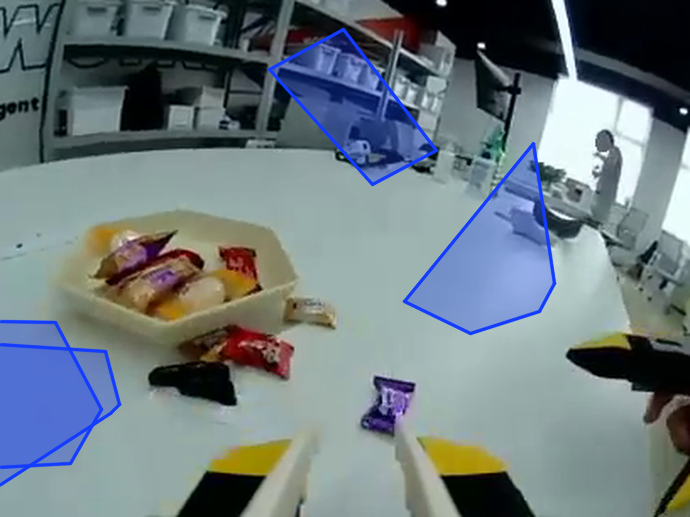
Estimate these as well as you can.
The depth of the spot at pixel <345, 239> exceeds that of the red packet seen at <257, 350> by 0.263 m.
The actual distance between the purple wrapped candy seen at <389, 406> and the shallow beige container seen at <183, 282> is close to 0.174 m.
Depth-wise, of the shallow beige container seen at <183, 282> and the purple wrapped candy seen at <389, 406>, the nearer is the purple wrapped candy.
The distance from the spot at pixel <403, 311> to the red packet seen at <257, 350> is 0.156 m.
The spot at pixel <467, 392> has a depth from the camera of 0.232 m.
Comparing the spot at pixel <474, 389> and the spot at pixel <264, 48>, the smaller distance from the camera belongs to the spot at pixel <474, 389>.
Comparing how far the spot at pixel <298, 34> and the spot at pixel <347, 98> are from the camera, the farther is the spot at pixel <347, 98>.
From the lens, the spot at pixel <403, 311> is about 0.326 m away.
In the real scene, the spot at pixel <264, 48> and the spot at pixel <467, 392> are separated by 2.840 m, point to point.
